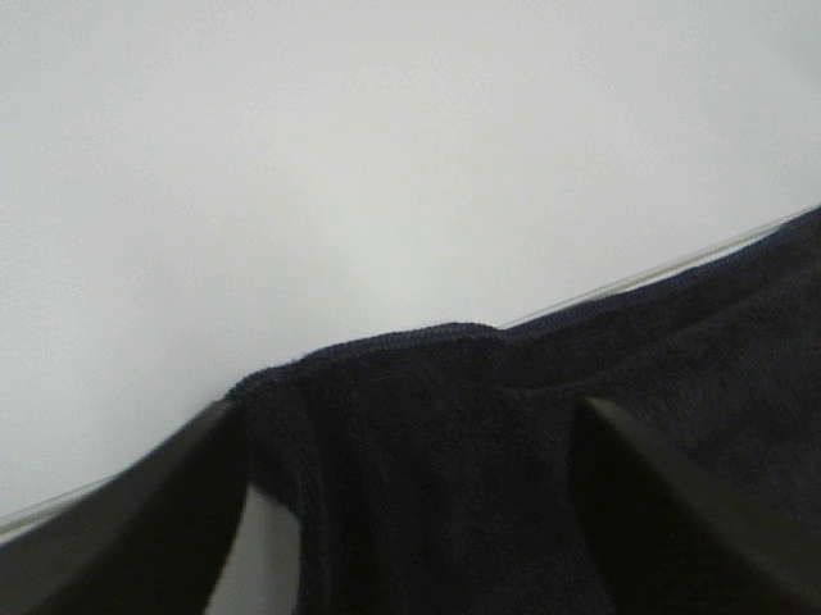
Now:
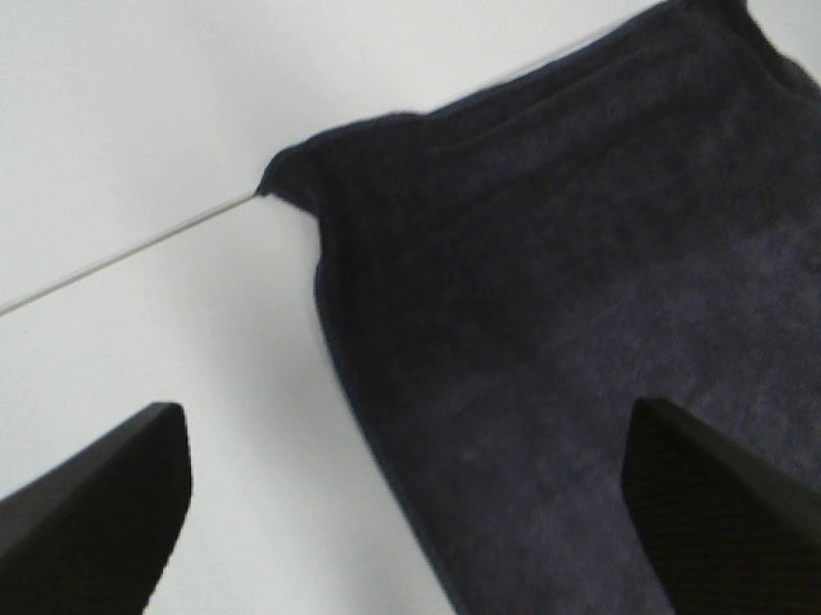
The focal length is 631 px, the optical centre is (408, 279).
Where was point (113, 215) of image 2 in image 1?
out of view
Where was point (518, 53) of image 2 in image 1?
[639, 254]
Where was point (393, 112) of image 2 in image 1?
[449, 323]
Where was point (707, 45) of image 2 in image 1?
out of view
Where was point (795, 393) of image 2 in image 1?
out of view
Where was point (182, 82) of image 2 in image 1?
[97, 255]
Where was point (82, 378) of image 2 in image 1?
out of view
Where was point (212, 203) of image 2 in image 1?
[94, 472]
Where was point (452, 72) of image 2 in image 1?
[540, 272]
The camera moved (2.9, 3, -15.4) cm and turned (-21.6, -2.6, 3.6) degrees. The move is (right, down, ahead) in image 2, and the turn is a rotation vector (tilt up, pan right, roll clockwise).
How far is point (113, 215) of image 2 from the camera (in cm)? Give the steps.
Match in image 1: out of view, so can't triangulate
Depth ≈ 33.0 cm
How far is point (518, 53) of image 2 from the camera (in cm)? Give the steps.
Match in image 1: (639, 254)
Lens distortion: small
With the camera's turn undone = (639, 254) rotated by (21.6, 2.6, -3.6) degrees = (687, -21)
Parallax in x = 687 - 518 = 169 px
Pixels from centre = 687 - 408 = 279 px
Depth = (focal length * move right - pixels from centre * move ahead) / parallax = (631 * 2.9 - 279 * (-15.4)) / 169 = (1829.9 - (-4296.6)) / 169 = 6126.5 / 169 = 36.3 cm
